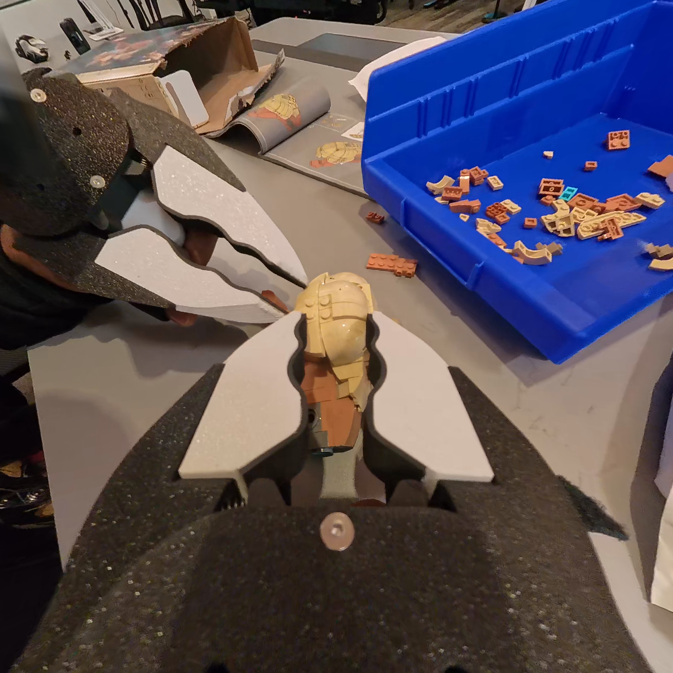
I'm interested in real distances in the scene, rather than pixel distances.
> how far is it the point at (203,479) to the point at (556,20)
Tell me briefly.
It's about 37.1 cm.
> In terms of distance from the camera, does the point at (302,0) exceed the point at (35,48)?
Yes
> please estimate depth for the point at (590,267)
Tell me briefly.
It's roughly 20.0 cm from the lens.
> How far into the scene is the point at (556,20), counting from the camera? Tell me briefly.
That's 21.6 cm.
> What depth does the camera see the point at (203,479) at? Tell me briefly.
Close to 6.2 cm.
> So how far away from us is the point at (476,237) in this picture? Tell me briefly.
16.7 cm, roughly.
